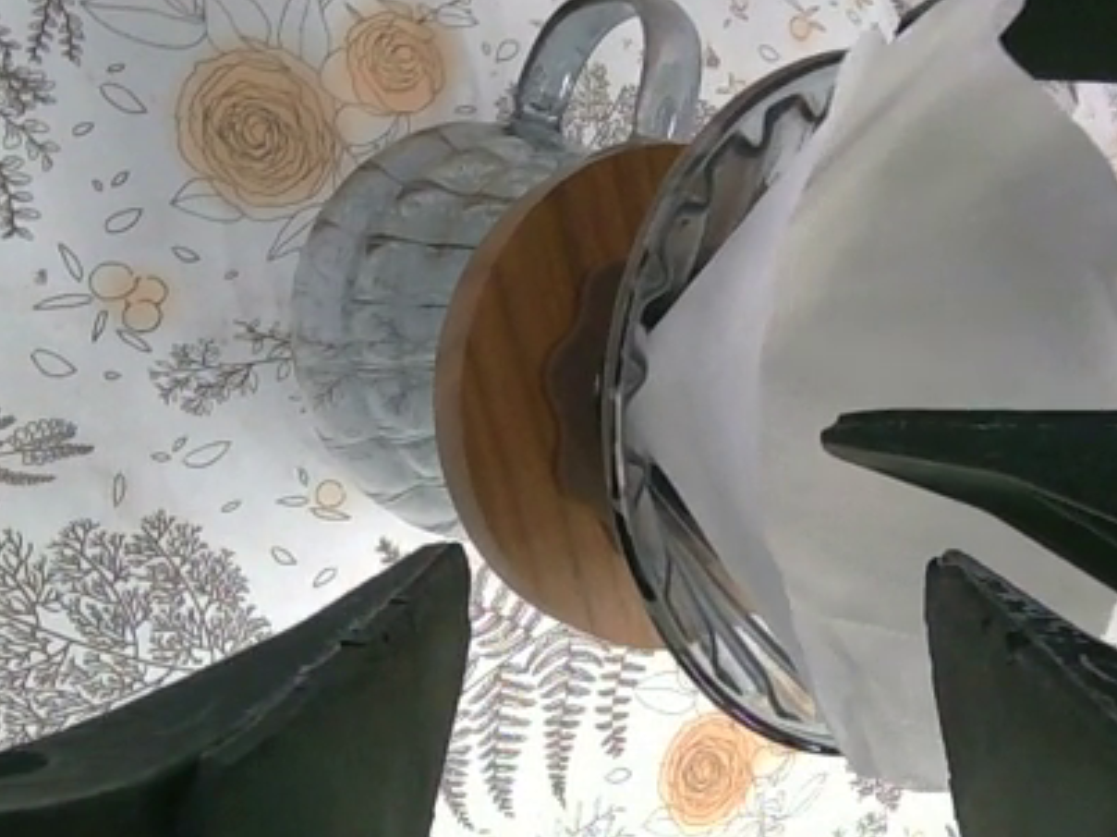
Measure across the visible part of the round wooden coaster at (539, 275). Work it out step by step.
True span ~ 7.9 cm
Edges: (544, 610), (561, 175)
Apparent span = sqrt((561 - 544)**2 + (610 - 175)**2) = 435 px
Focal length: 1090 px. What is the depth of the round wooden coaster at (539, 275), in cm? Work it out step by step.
Depth = focal length * true span / apparent span = 1090 * 7.9 / 435 = 19.8 cm
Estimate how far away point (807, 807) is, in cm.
38.9
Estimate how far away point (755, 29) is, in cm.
35.7
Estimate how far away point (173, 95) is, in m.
0.253
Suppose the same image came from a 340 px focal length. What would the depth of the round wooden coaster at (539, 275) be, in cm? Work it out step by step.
Depth = focal length * true span / apparent span = 340 * 7.9 / 435 = 6.2 cm
